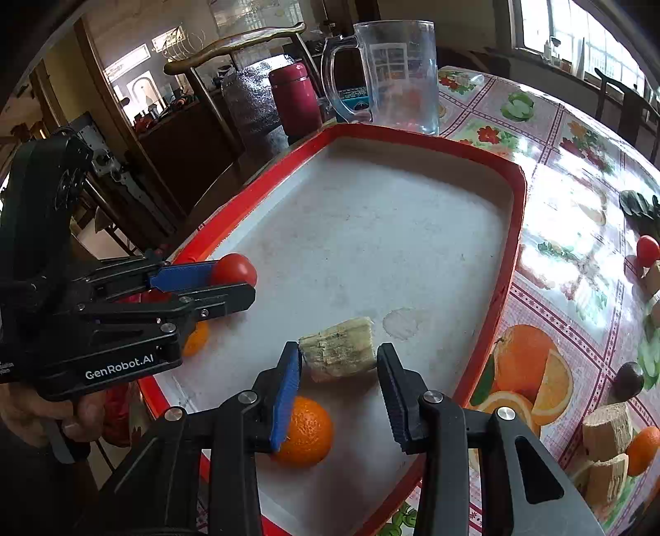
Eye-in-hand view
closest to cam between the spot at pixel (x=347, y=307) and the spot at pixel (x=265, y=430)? The spot at pixel (x=265, y=430).
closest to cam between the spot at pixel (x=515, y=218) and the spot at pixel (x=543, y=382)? The spot at pixel (x=543, y=382).
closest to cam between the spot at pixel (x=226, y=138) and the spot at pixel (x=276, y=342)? The spot at pixel (x=276, y=342).
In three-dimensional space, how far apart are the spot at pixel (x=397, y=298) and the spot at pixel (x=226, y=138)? 0.611m.
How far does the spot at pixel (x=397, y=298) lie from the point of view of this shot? 0.149m.
